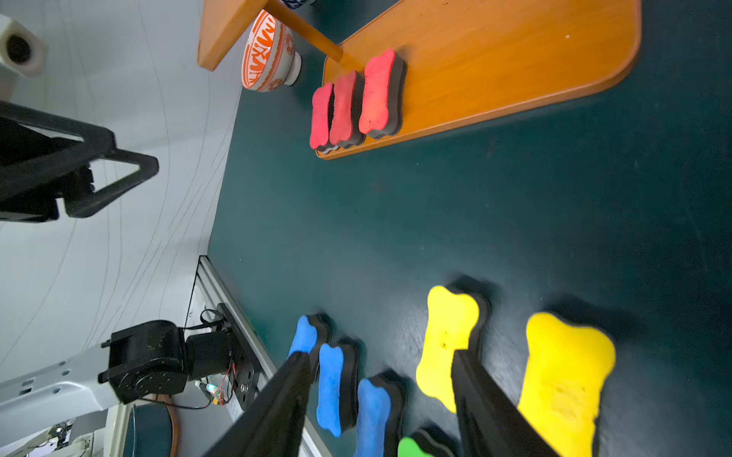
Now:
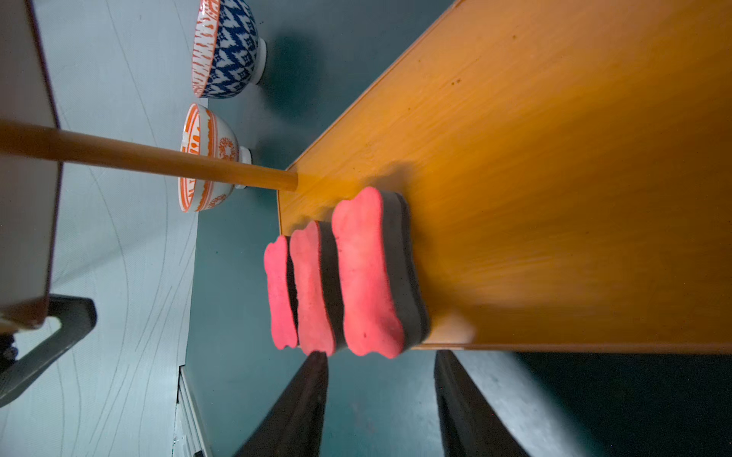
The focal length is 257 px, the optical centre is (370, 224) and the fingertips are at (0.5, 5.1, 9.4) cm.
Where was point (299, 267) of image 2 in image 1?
[338, 97]
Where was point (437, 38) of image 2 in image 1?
out of view
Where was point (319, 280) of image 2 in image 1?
[350, 100]
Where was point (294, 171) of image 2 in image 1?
[341, 48]
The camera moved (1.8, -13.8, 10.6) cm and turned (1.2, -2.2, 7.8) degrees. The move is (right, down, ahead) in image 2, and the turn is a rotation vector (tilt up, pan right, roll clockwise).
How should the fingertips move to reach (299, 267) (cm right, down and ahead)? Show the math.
Match in image 1: (338, 97)
Lens distortion: small, but non-square pixels can throw off triangulation
Depth ≈ 14.8 cm
Right of the camera ≈ -4.1 cm
Down from the camera ≈ 2.3 cm
Offset = (right, down, depth) - fingertips = (-4.1, 2.3, 14.8) - (0.5, 5.1, 9.4) = (-4.6, -2.8, 5.4) cm
Would closing now pinch that exact spot? no
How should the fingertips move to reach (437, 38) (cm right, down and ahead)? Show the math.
Match in image 1: out of view, so can't triangulate
Depth ≈ 12.7 cm
Right of the camera ≈ 3.3 cm
Down from the camera ≈ -8.6 cm
Offset = (right, down, depth) - fingertips = (3.3, -8.6, 12.7) - (0.5, 5.1, 9.4) = (2.8, -13.7, 3.3) cm
Would closing now pinch that exact spot? no
